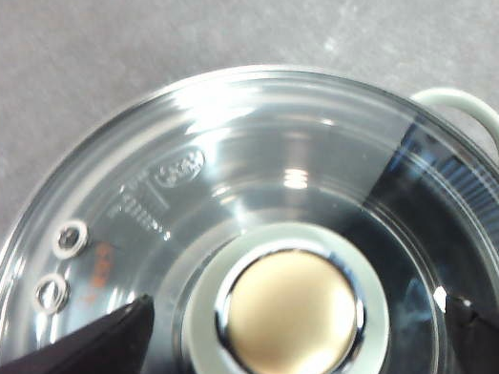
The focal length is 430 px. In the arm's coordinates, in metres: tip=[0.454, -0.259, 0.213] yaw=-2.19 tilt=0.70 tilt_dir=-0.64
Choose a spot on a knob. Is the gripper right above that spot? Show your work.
Knob: pixel (288, 319)
Going straight down, the gripper lands at: (299, 307)
Error right in the image ≈ -0.004 m
Error up in the image ≈ -0.003 m
Image right, in the arm's axes = (cos(yaw), sin(yaw)) = (cos(-2.19), sin(-2.19)) = (-0.580, -0.814)
Image up, in the arm's axes = (-sin(yaw), cos(yaw)) = (0.814, -0.580)
Move = error right · image right + error up · image up = -0.004 · (-0.580, -0.814) + (-0.003) · (0.814, -0.580) = (0.000, 0.005) m
New position = tip + move = (0.454, -0.259) + (0.000, 0.005) = (0.454, -0.254) m
Distance to move = √(0.000² + 0.005²) = 0.005 m
Lined up (within 0.02 m)? 0.005 < 0.02, so yes
